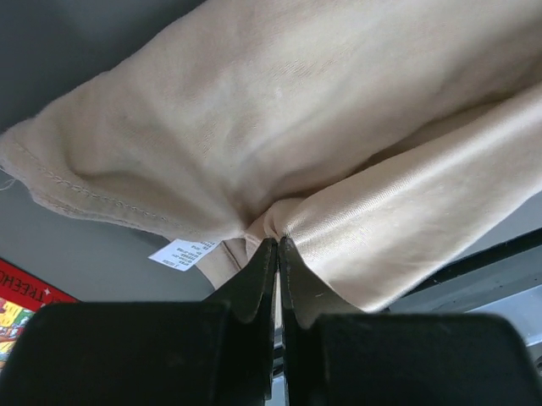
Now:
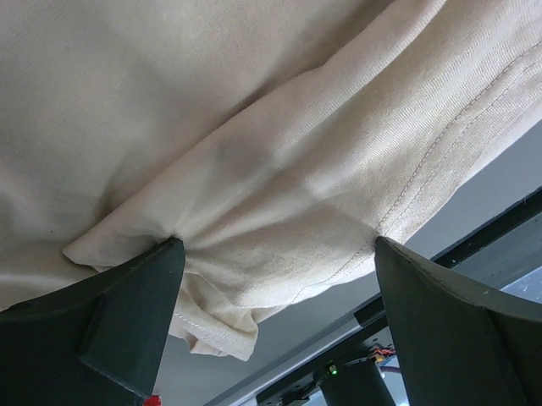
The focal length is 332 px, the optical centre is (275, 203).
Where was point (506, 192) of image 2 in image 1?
[496, 234]
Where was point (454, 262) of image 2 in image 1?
[435, 282]
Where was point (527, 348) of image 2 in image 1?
on the gripper
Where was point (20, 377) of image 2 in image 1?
on the gripper
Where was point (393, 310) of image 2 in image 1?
on the gripper
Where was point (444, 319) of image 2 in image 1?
on the gripper
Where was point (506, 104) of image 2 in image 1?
out of view
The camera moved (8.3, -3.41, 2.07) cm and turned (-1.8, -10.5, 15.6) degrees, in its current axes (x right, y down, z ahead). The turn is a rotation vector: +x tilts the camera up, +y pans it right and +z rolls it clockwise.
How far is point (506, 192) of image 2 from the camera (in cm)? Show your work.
Match in image 1: (496, 234)
Lens distortion: small
Corrected for the turn = (496, 234) rotated by (1.8, 10.5, -15.6) degrees = (596, 148)
Parallax in x = 596 - 506 = 90 px
Pixels from centre = 596 - 275 = 321 px
Depth = (focal length * move right - pixels from centre * move ahead) / parallax = (332 * 8.3 - 321 * 2.07) / 90 = (2755.6 - 664.47) / 90 = 2091.13 / 90 = 23.2 cm
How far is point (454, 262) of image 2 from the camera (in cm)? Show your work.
Match in image 1: (435, 282)
Lens distortion: small
Corrected for the turn = (435, 282) rotated by (1.8, 10.5, -15.6) degrees = (533, 220)
Parallax in x = 533 - 454 = 79 px
Pixels from centre = 533 - 275 = 258 px
Depth = (focal length * move right - pixels from centre * move ahead) / parallax = (332 * 8.3 - 258 * 2.07) / 79 = (2755.6 - 534.06) / 79 = 2221.54 / 79 = 28.1 cm
